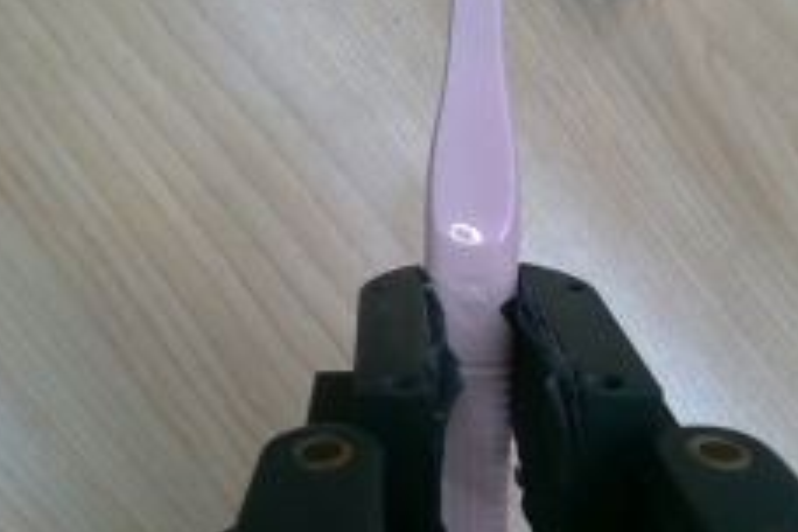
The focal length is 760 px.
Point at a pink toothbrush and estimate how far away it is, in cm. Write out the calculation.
Position in the image: (474, 131)
Edge pixels: (431, 286), (512, 287)
Size in pixels = √((512 − 431)² + (287 − 286)²) = 81 px
True size ≈ 1.1 cm
Distance from the camera = focal length × true size ÷ size in pixels = 760 × 1.1 ÷ 81 = 10.3 cm
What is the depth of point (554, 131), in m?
0.208
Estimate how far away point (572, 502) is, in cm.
7.7
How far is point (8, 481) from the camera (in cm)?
19.3
